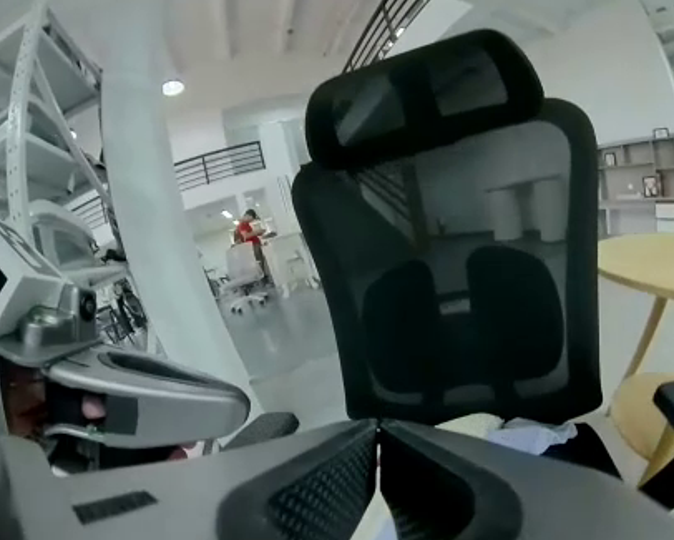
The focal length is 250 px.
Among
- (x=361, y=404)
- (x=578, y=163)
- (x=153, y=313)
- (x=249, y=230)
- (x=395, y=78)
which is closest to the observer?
(x=578, y=163)

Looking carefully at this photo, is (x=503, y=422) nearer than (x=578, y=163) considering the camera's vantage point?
No

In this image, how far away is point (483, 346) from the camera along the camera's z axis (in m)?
0.344

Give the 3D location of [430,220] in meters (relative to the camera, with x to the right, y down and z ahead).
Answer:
(0.142, -0.079, 0.365)

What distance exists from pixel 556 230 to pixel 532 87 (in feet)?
0.668

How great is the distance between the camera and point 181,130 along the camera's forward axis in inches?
232.27

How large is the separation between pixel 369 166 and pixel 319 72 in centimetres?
816.9

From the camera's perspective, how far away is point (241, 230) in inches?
170.29

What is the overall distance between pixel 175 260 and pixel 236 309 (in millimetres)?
2555

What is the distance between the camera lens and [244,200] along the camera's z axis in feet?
21.531

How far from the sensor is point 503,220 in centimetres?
31.2

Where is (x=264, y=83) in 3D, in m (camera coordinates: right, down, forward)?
(-2.114, -5.076, 6.184)

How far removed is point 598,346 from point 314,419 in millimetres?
1396

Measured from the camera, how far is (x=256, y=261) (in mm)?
3520

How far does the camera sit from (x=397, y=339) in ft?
1.340

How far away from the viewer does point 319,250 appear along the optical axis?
0.464 meters

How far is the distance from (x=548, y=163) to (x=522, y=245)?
0.132 m

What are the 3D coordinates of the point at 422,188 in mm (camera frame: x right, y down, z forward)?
(129, -129, 368)

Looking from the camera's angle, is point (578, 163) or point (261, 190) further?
point (261, 190)

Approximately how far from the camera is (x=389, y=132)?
36.7cm

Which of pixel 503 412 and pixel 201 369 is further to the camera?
pixel 201 369

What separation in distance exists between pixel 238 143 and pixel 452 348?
24.797 ft

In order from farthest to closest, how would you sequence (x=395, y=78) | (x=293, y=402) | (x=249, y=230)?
1. (x=249, y=230)
2. (x=293, y=402)
3. (x=395, y=78)
